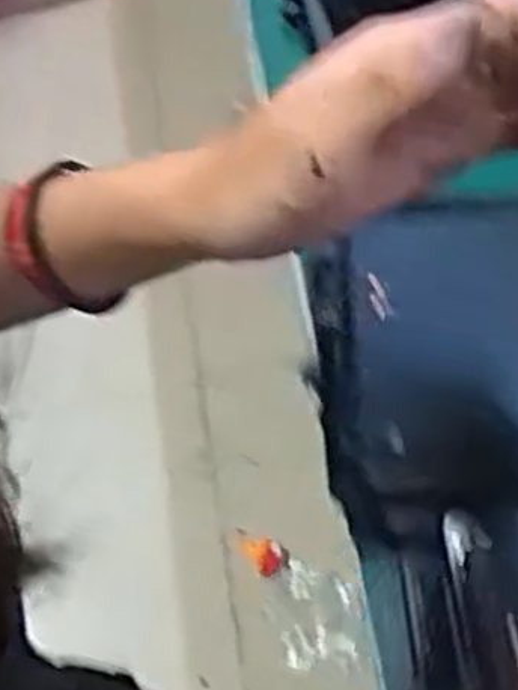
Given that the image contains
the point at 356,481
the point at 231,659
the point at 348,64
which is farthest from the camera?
the point at 231,659

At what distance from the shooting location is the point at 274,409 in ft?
4.30

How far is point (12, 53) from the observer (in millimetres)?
1726

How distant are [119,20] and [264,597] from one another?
0.91 meters

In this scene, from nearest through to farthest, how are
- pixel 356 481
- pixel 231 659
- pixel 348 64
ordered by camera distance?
1. pixel 348 64
2. pixel 356 481
3. pixel 231 659

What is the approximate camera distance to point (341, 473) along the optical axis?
1.495ft

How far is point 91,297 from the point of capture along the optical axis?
1.298 feet

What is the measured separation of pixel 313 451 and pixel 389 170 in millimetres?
953

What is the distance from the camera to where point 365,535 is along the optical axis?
1.514 feet

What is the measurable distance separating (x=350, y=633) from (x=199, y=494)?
8.98 inches

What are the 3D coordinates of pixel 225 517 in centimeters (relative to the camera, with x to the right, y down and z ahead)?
(-3.7, 19.0, 128.3)

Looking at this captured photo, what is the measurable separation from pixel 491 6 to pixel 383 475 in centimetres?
21.4

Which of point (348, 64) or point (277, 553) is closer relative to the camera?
point (348, 64)

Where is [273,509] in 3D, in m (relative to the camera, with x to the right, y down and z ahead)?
(0.016, 0.180, 1.273)

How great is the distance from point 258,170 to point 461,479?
0.19 metres

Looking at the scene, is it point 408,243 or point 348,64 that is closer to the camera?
point 348,64

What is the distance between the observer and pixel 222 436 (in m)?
1.32

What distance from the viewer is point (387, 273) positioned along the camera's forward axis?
1.599 feet

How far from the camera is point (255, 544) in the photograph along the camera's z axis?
1.26 meters

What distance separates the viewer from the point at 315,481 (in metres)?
1.28

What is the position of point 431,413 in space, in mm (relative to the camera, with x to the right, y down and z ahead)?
(70, 28, 465)

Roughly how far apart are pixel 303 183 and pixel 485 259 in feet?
0.66

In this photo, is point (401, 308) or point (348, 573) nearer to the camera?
point (401, 308)
